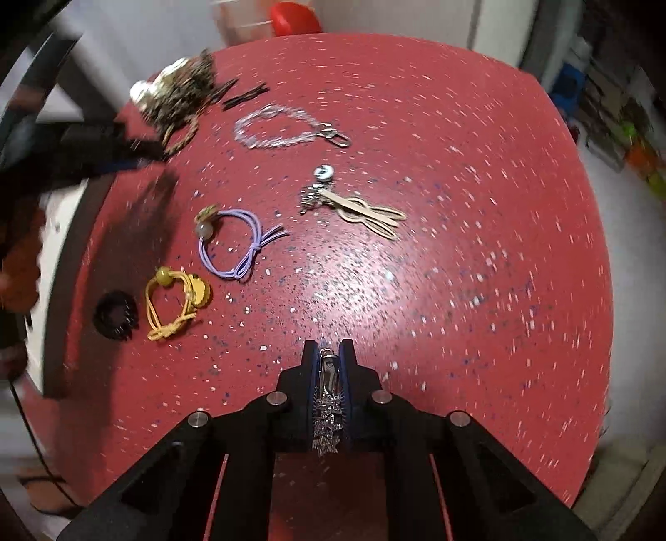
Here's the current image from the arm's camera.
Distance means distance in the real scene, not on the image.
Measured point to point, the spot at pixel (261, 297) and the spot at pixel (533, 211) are 20.9 centimetres apart.
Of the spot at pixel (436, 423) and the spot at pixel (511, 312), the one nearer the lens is the spot at pixel (436, 423).
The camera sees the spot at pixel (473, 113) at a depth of 17.4 centimetres.
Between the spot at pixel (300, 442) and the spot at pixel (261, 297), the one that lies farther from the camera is the spot at pixel (261, 297).
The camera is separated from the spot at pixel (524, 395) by 11.2 centimetres.
